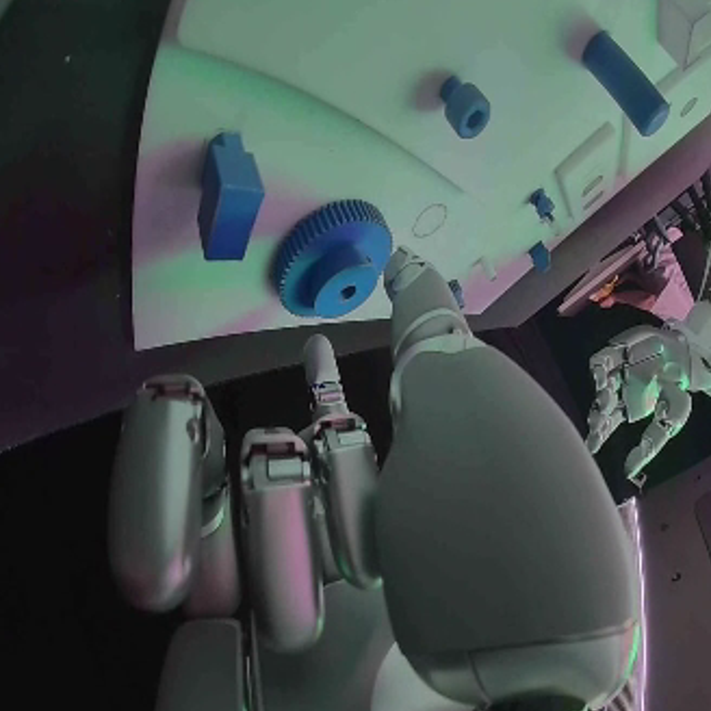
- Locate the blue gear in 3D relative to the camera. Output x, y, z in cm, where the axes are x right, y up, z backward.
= -2.8, 5.3, -12.3
